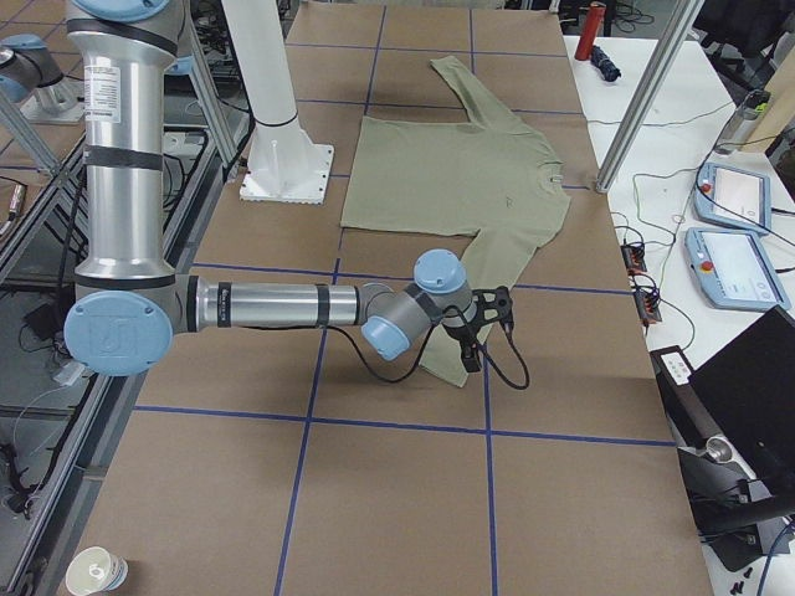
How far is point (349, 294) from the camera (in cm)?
82.4
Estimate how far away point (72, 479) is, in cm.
172.2
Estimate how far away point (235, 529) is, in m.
0.897
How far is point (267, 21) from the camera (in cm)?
105.9
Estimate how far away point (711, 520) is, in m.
0.962
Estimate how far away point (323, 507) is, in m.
0.919
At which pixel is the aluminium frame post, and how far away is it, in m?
(680, 22), 1.014 m
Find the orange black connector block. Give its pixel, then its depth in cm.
(635, 260), 137.6 cm
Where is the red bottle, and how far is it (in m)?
(594, 20), 1.943 m
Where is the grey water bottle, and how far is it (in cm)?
(752, 111), 157.2 cm
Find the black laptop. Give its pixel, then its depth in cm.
(748, 389), 86.6 cm
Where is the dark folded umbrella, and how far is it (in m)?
(609, 71), 1.970 m
